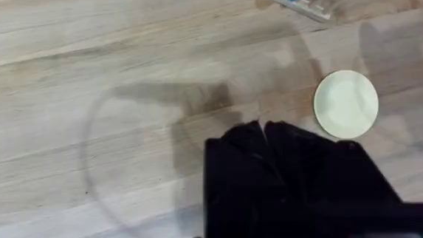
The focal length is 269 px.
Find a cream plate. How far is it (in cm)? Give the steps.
Position in the image: (345, 104)
Edge pixels: (312, 104), (378, 104)
Apparent span = 378 − 312 = 66 px
True span ≈ 11.6 cm
Distance = focal length × true span / apparent span = 269 × 11.6 / 66 = 47.3 cm
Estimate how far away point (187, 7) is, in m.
0.430
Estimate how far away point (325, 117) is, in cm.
44.7
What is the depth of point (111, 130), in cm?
41.1
